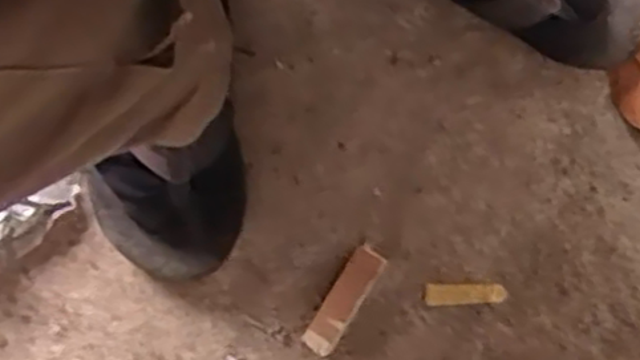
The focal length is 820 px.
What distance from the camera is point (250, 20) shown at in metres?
0.67

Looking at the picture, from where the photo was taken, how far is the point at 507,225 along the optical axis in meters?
0.60

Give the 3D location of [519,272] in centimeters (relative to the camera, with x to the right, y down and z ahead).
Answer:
(14.8, 7.0, 60.4)

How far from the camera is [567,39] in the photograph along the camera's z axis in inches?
23.55

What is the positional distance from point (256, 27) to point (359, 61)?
0.286 ft

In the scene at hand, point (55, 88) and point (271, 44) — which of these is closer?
point (55, 88)

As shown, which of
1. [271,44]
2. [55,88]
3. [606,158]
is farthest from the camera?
[271,44]

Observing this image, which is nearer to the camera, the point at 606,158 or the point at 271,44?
the point at 606,158

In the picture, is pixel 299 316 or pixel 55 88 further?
pixel 299 316

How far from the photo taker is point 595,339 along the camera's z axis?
581 millimetres

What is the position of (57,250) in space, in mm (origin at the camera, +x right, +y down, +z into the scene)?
(-187, 50, 668)

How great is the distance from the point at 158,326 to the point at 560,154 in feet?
1.05

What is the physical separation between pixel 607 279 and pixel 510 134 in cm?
13.1

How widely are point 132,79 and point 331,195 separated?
225 millimetres

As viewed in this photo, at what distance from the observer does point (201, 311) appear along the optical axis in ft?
2.10

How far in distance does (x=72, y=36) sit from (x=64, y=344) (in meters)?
0.32

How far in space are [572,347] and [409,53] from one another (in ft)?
0.83

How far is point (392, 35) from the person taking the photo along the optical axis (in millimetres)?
645

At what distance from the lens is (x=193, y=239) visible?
61.3cm

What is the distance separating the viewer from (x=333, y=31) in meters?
0.66

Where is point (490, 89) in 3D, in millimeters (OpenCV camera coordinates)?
(130, -69, 620)

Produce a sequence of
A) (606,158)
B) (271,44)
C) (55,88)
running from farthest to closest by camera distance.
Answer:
(271,44), (606,158), (55,88)

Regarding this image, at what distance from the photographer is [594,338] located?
581 millimetres
